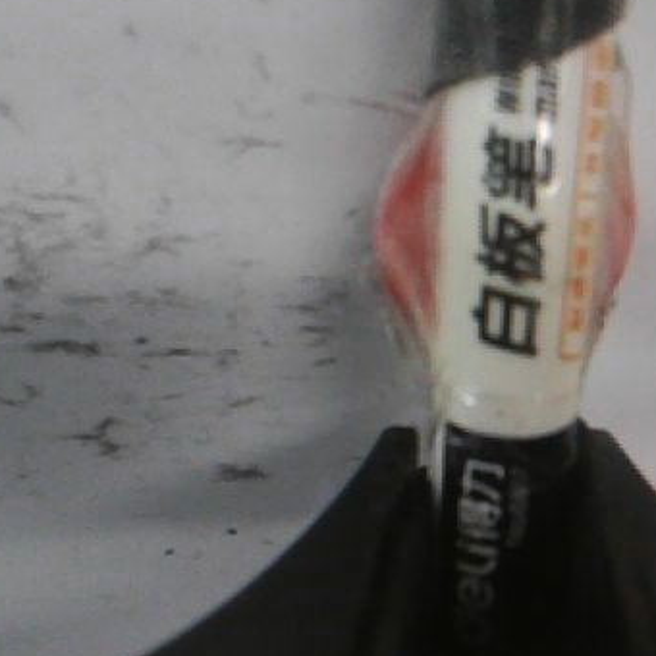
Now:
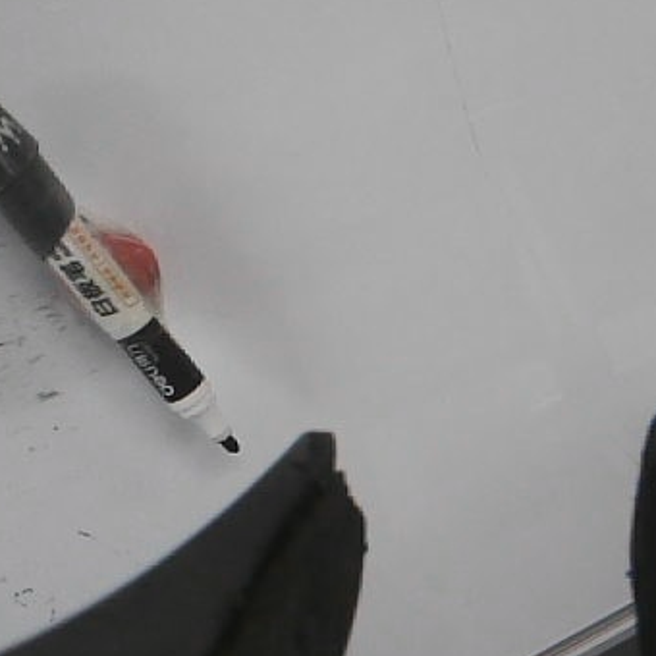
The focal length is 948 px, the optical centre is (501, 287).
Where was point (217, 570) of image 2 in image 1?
on the gripper
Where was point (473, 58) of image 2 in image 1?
out of view
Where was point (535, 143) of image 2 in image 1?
out of view
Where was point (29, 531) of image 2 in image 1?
out of view
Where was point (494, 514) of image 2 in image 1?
out of view
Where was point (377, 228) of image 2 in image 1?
out of view
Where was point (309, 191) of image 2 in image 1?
out of view
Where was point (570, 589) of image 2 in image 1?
out of view
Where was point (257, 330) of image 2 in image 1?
out of view
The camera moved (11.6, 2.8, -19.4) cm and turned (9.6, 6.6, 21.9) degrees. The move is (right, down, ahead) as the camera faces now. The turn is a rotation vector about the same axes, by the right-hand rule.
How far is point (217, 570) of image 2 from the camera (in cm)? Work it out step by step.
Same point in image 1: it moves with the camera, so can't triangulate
Depth ≈ 7.8 cm
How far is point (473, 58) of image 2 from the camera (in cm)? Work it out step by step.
Same point in image 1: out of view, so can't triangulate
Depth ≈ 33.2 cm
